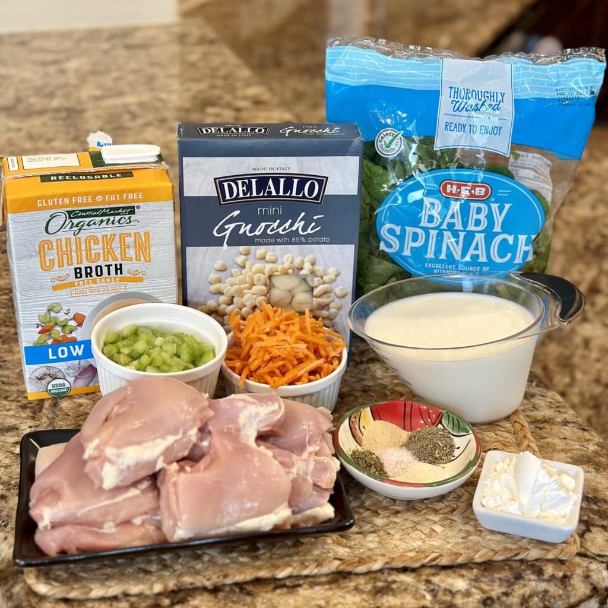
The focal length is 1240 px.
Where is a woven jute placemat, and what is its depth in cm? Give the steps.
Position in the image: (330, 553)
Endpoints: (36, 591), (534, 450)
Apparent size = sqrt((534 - 36)**2 + (591 - 450)**2) = 518 px
Real size ~ 29.9 cm
Depth = focal length * real size / apparent size = 1240 * 29.9 / 518 = 71.6 cm
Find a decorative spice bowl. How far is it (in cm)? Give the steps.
Position in the image: (404, 429)
Endpoints: (333, 436), (479, 459)
Apparent size = sqrt((479 - 333)**2 + (459 - 436)**2) = 148 px
Real size ~ 9.1 cm
Depth = focal length * real size / apparent size = 1240 * 9.1 / 148 = 76.2 cm
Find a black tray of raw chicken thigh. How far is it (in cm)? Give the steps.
Position in the image: (40, 557)
Endpoints: (18, 509), (348, 528)
Apparent size = sqrt((348 - 18)**2 + (528 - 509)**2) = 331 px
Real size ~ 18.4 cm
Depth = focal length * real size / apparent size = 1240 * 18.4 / 331 = 68.9 cm
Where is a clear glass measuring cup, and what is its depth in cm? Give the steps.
Position in the image: (465, 360)
Endpoints: (377, 352), (578, 314)
Apparent size = sqrt((578 - 377)**2 + (352 - 314)**2) = 205 px
Real size ~ 13.4 cm
Depth = focal length * real size / apparent size = 1240 * 13.4 / 205 = 81.1 cm
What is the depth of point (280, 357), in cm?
79.4
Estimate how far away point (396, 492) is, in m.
0.73
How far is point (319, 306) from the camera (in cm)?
85.0
